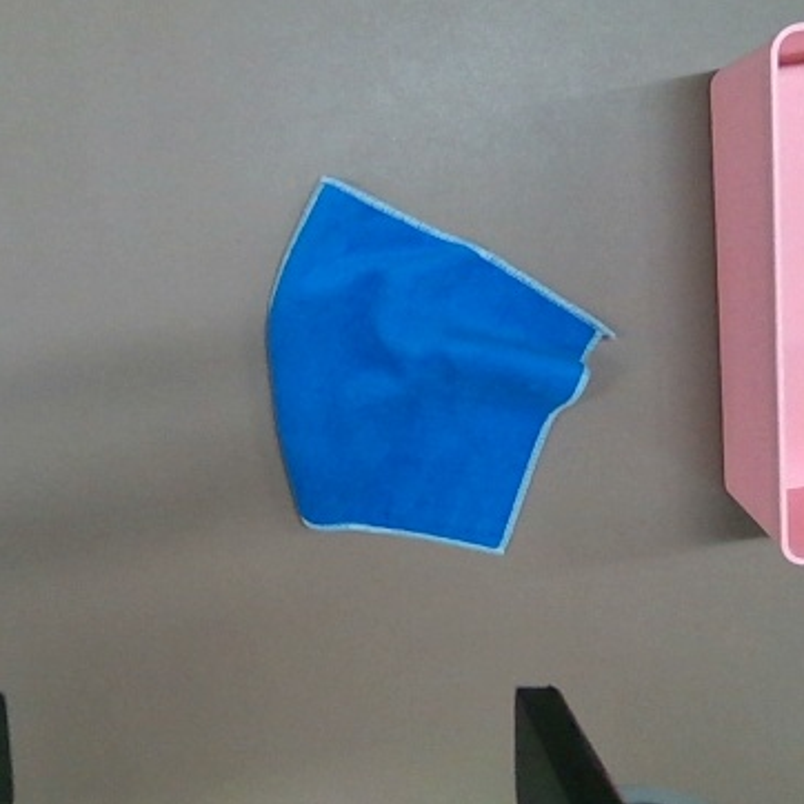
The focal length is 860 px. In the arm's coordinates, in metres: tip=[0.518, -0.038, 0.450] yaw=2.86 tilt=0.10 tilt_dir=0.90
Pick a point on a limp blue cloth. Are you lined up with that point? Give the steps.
Limp blue cloth: pixel (423, 363)
Where the gripper would land: (323, 345)
Offset right in the picture ≈ 0.068 m
Offset up in the picture ≈ -0.012 m
Picture right, in the arm's axes = (cos(yaw), sin(yaw)) = (cos(2.86), sin(2.86)) = (-0.961, 0.278)
Picture up, in the arm's axes = (-sin(yaw), cos(yaw)) = (-0.278, -0.961)
Move = offset right × picture right + offset up × picture up = 0.068 × (-0.961, 0.278) + (-0.012) × (-0.278, -0.961) = (-0.062, 0.030) m
Target = tip + move = (0.518, -0.038) + (-0.062, 0.030) = (0.456, -0.008) m
Distance to move = √((-0.062)² + 0.030²) = 0.069 m
Lined up (within 0.02 m)? 0.069 ≥ 0.02, so no
